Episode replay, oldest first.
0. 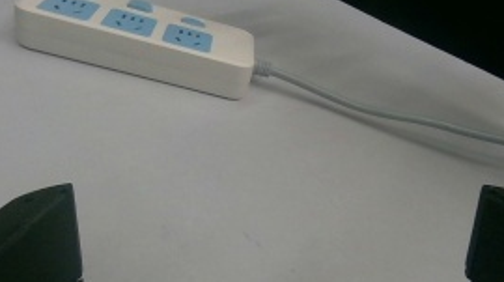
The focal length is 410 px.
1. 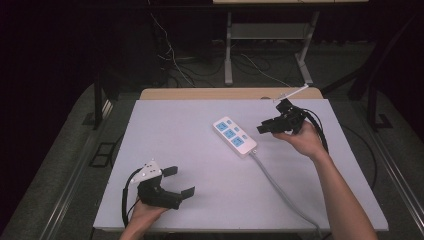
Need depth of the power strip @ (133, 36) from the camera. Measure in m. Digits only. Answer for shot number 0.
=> 0.273
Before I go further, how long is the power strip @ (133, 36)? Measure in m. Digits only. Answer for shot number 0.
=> 0.163
